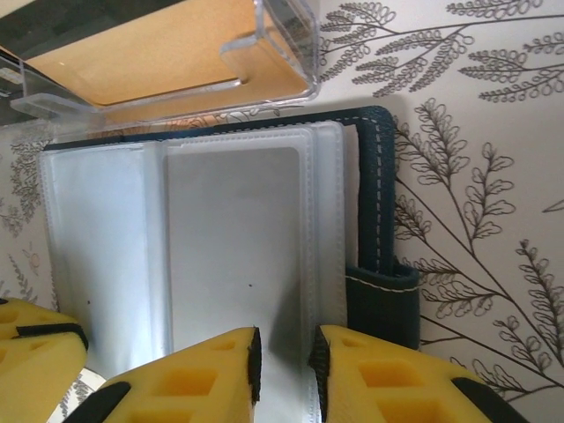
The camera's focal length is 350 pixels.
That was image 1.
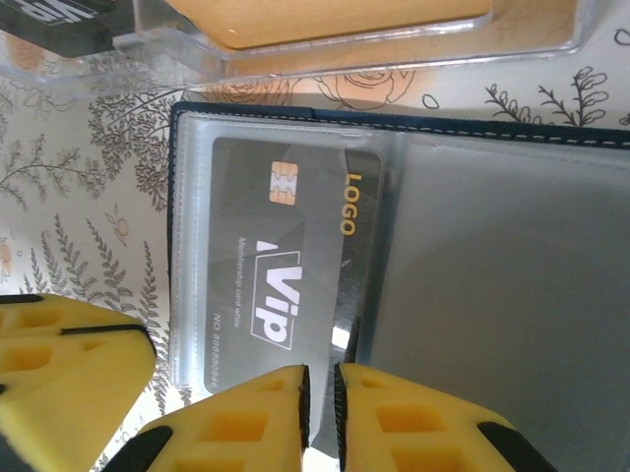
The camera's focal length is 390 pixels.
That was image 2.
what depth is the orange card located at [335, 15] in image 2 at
Close to 8.3 cm.
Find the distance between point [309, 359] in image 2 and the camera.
Estimated at 10.8 cm.
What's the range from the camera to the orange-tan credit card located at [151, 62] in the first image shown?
About 9.8 cm.
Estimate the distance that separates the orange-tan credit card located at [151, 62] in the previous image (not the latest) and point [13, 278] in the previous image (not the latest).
17.0 cm or so.
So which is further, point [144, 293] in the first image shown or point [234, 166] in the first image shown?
I'd go with point [144, 293] in the first image shown.
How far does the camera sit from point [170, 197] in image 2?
Depth: 13.5 cm.
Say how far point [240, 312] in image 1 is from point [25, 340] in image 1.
~8.8 cm
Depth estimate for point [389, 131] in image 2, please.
I'd estimate 9.5 cm.
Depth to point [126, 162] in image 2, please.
It's roughly 15.7 cm from the lens.
